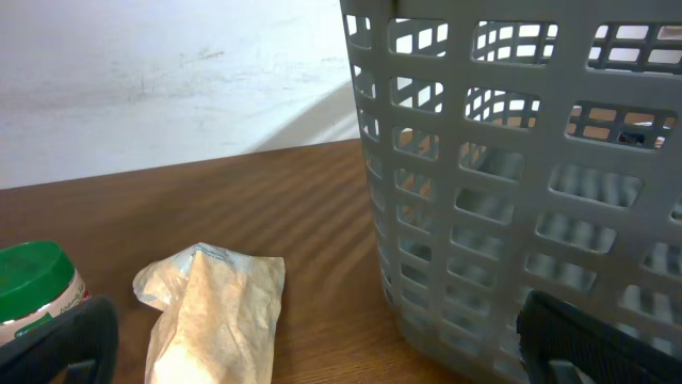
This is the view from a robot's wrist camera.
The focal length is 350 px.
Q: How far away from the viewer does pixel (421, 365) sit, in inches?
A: 10.3 in
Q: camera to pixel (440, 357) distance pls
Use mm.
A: 252 mm
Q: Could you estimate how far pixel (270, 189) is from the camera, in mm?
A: 502 mm
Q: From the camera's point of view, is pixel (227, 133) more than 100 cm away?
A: No
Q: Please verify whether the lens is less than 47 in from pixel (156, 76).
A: Yes
